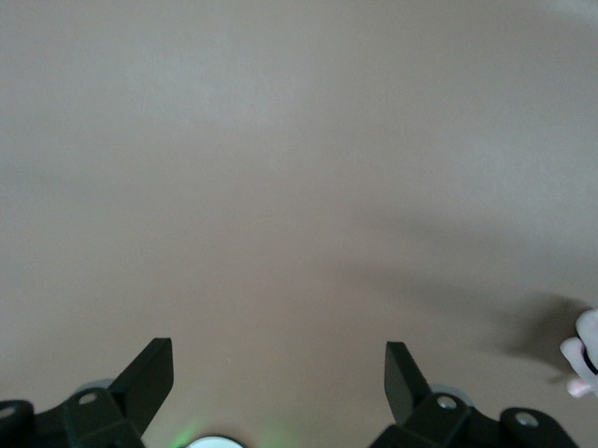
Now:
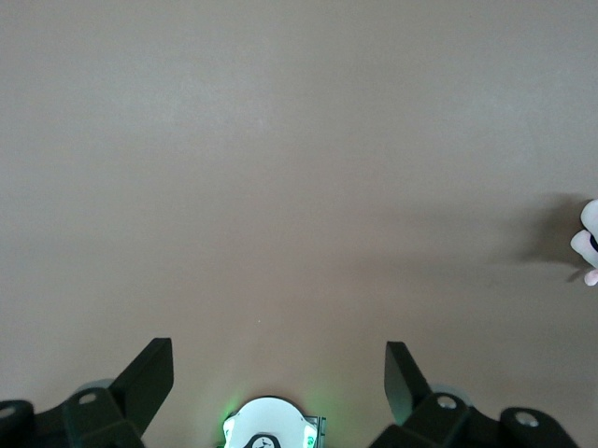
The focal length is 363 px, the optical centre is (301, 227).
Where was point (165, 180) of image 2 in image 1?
[158, 198]
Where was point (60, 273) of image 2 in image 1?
[27, 268]
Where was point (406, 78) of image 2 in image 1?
[430, 148]
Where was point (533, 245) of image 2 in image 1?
[522, 340]
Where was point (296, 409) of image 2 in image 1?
out of view
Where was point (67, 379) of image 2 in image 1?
[12, 378]
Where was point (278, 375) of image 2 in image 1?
[236, 417]
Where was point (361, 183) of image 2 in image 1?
[361, 243]
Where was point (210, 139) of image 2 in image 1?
[214, 166]
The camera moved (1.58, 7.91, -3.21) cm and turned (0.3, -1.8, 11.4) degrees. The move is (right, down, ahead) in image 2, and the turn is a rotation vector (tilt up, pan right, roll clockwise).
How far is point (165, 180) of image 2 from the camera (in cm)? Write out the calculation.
In image 1: (158, 198)
Lens distortion: small
Without the rotation = (158, 198) rotated by (-0.3, 1.8, -11.4) degrees = (168, 228)
Disparity in y = 228 − 180 = 48 px
Pixels from centre = 228 − 227 = 1 px
Depth = (focal length × move down − pixels from centre × move ahead) / disparity = (363 × 7.91 − 1 × (-3.21)) / 48 = (2871.33 − (-3.21)) / 48 = 2874.54 / 48 = 59.9 cm
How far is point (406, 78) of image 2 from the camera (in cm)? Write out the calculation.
In image 1: (430, 148)
Lens distortion: small
Without the rotation = (430, 148) rotated by (-0.3, 1.8, -11.4) degrees = (424, 124)
Disparity in y = 124 − 78 = 46 px
Pixels from centre = 124 − 227 = -103 px
Depth = (focal length × move down − pixels from centre × move ahead) / disparity = (363 × 7.91 − (-103) × (-3.21)) / 46 = (2871.33 − 330.63) / 46 = 2540.7 / 46 = 55.2 cm
